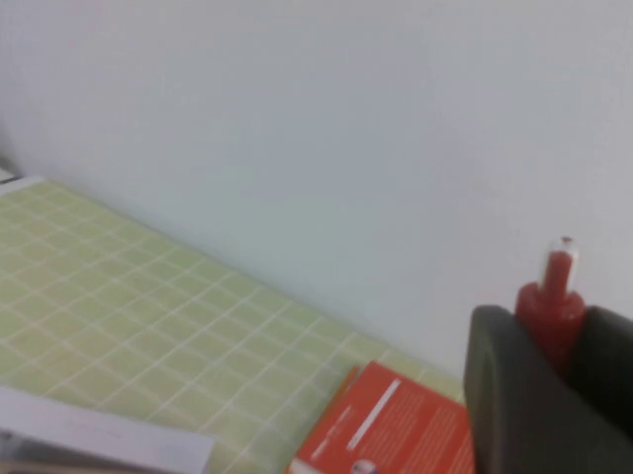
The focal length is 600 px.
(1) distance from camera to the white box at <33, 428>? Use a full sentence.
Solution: The range from the camera to the white box at <33, 428> is 20.4 in.
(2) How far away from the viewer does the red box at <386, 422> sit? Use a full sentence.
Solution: The red box at <386, 422> is at a depth of 22.9 in.
